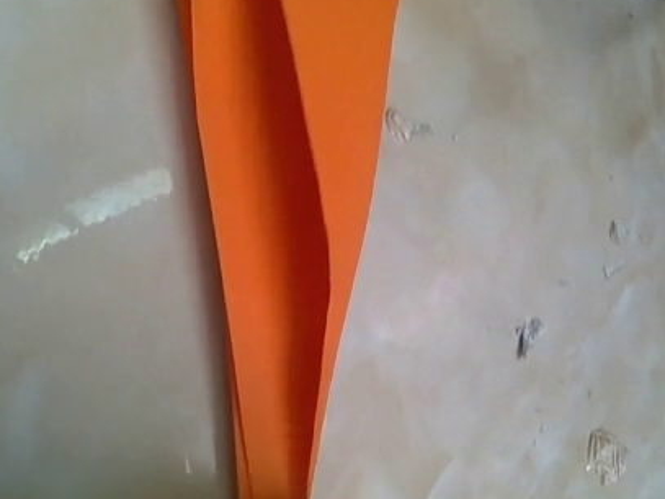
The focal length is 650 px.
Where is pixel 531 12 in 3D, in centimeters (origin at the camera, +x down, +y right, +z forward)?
(-5.3, 4.4, 14.9)

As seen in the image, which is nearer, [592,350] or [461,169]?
[461,169]

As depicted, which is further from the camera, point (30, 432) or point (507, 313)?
point (507, 313)

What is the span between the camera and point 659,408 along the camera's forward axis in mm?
177

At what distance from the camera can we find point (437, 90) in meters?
0.125

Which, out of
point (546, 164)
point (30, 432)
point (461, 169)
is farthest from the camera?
point (546, 164)

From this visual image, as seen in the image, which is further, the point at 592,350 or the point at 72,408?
the point at 592,350

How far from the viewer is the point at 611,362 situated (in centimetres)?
16.1

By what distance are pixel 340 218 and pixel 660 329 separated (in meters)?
0.126

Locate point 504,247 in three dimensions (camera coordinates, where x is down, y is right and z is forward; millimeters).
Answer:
(0, 35, 135)

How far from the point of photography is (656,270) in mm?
182

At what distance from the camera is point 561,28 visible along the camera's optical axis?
15.8 centimetres

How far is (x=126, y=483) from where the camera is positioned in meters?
0.078

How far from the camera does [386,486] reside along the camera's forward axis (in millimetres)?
107

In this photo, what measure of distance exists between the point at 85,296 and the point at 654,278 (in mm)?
159

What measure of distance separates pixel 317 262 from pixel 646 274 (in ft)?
0.396

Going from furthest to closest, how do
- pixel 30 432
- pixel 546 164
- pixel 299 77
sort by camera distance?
pixel 546 164 > pixel 299 77 > pixel 30 432

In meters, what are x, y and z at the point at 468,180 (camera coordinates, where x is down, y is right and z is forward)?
(-0.013, 0.026, 0.128)

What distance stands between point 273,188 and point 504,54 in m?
0.074

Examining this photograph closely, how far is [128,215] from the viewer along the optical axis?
0.268 ft

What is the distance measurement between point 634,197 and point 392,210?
0.095 m

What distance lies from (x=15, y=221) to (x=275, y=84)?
1.59 inches

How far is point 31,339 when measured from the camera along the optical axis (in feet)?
0.237
